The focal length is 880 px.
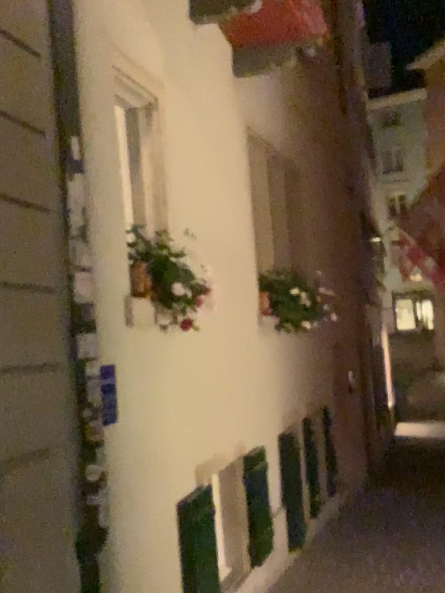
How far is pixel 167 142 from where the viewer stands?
196 inches

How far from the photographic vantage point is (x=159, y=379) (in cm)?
483

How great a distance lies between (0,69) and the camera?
3222 millimetres

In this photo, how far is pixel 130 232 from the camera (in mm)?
4500

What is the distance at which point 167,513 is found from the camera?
16.1ft

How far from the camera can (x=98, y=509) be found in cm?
374

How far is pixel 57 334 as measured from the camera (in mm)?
3529

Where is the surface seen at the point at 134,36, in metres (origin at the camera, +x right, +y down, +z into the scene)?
(-0.47, -1.39, 4.73)

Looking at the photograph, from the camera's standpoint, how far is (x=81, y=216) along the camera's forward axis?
160 inches

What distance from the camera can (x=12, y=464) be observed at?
3257mm
